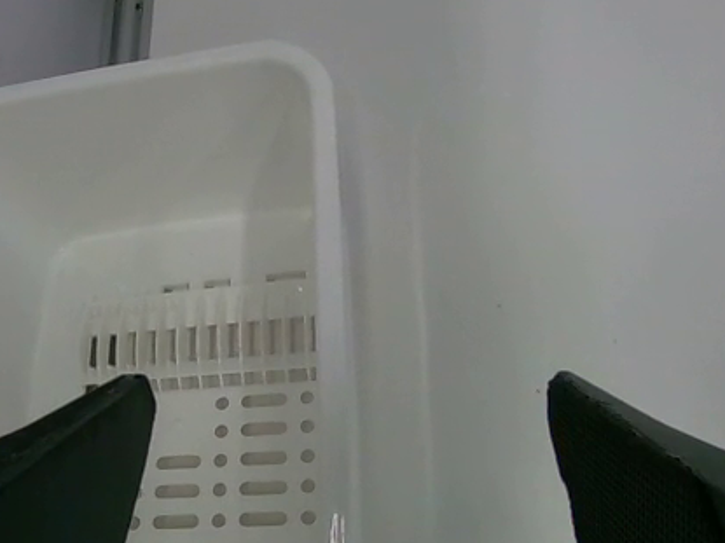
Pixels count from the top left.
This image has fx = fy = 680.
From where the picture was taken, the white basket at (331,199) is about 31.4 centimeters away.
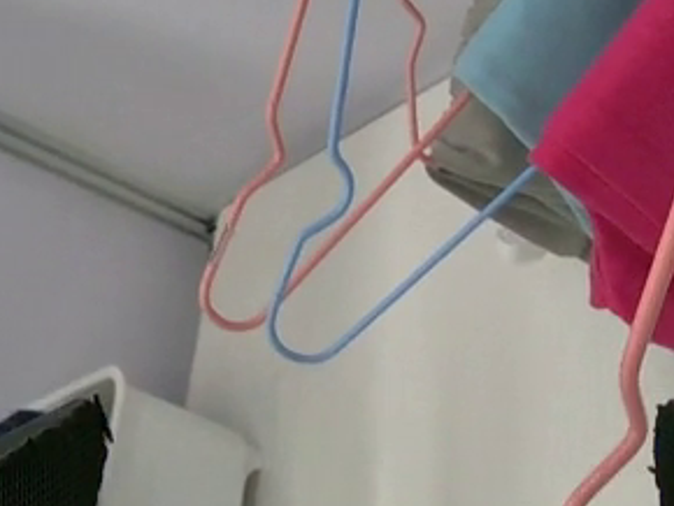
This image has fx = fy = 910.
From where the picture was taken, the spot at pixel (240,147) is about 105.9 centimeters away.
